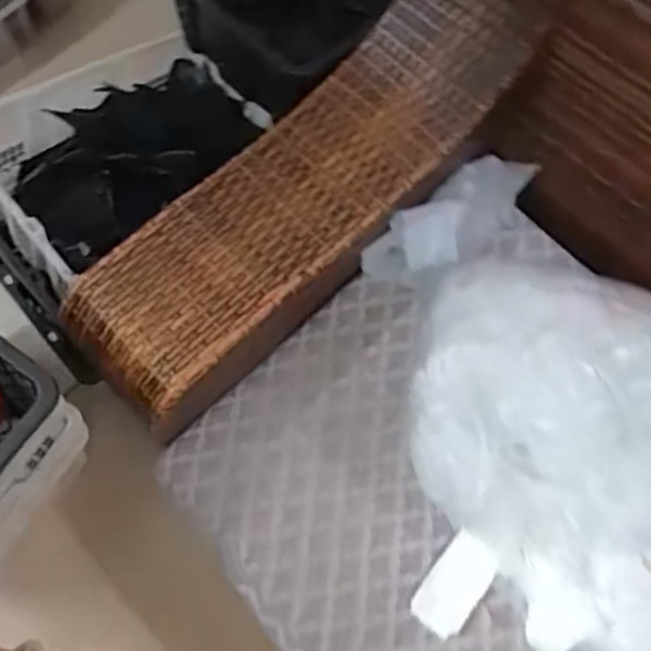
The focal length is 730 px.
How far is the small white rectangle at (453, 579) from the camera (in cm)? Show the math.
Opposite edges: (484, 544), (425, 628)
Real size ≈ 12.4 cm
Size in the image = sqrt((484 - 425)^2 + (628 - 544)^2) = 103 px
Distance from the camera = focal length * real size / size in the image = 730 * 12.4 / 103 = 87.9 cm
